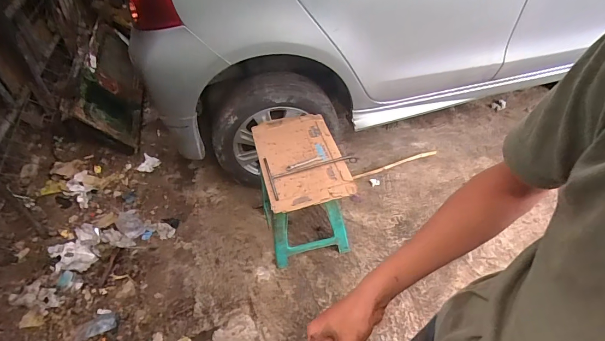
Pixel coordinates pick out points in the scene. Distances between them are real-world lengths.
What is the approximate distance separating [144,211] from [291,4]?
113.7 centimetres

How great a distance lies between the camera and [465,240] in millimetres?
429

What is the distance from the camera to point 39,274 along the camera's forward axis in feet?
4.444

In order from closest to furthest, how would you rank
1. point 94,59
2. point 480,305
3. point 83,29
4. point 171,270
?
point 480,305 → point 171,270 → point 94,59 → point 83,29

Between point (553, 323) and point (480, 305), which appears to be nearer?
point (553, 323)

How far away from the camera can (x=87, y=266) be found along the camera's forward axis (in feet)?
4.614

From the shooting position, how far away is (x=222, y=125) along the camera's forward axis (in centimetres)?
140.9

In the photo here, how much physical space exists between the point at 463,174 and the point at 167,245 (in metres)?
1.426

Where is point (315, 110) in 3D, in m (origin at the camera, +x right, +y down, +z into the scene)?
(0.054, -0.254, 1.454)

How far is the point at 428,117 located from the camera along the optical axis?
6.422 feet

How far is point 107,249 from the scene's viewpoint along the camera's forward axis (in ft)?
4.829

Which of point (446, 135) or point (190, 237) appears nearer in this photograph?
point (190, 237)

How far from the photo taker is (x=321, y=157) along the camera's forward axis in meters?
1.234

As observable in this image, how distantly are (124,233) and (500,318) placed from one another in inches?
60.30

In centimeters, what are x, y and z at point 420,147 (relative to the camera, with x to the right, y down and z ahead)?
(63.6, -12.5, 186.7)

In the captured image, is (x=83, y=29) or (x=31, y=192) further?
(x=83, y=29)

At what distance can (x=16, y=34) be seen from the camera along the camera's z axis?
60.36 inches

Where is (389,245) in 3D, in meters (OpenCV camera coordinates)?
(0.379, 0.324, 1.503)

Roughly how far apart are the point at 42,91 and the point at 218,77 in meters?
0.903

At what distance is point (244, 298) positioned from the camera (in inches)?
54.59

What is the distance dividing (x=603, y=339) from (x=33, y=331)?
5.179ft

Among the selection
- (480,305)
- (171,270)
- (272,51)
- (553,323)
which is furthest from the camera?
(171,270)
